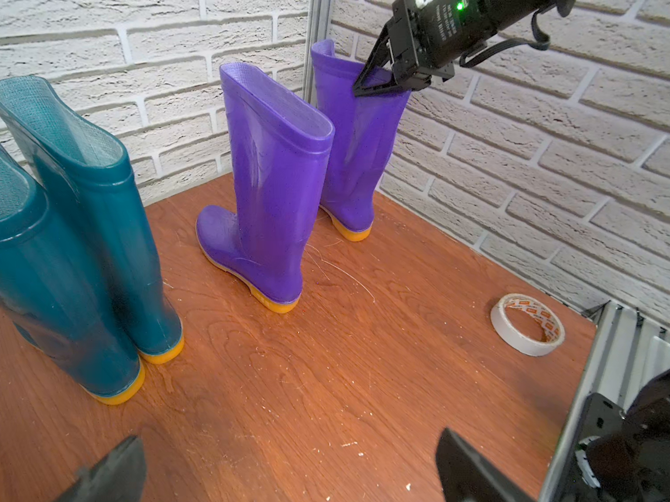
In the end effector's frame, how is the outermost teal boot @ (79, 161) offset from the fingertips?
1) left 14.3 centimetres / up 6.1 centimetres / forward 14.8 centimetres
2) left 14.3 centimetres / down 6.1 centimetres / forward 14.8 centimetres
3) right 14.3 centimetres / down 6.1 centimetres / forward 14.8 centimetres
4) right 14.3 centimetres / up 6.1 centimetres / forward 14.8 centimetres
1
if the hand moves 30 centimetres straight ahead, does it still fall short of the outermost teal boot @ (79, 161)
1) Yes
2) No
2
